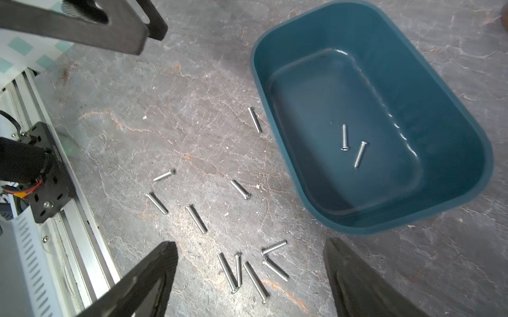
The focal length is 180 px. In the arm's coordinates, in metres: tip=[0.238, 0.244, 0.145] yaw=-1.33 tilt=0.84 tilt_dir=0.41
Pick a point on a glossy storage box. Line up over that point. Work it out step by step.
Glossy storage box: pixel (451, 109)
Where the gripper would land: (271, 238)
Gap right in the picture: about 0.179 m
Gap up in the picture: about 0.111 m
Picture right, in the arm's axes = (cos(yaw), sin(yaw)) = (cos(-1.33), sin(-1.33)) = (0.238, -0.971)
Picture up, in the arm's axes = (-sin(yaw), cos(yaw)) = (0.971, 0.238)
Move = gap right * picture right + gap up * picture up = 0.179 * (0.238, -0.971) + 0.111 * (0.971, 0.238) = (0.150, -0.147) m
Goal = tip + move = (0.238, 0.244) + (0.150, -0.147) = (0.388, 0.097) m
Length of the move = sqrt(0.150^2 + (-0.147)^2) = 0.210 m
Already lined up (within 0.02 m)? 0.210 >= 0.02, so no
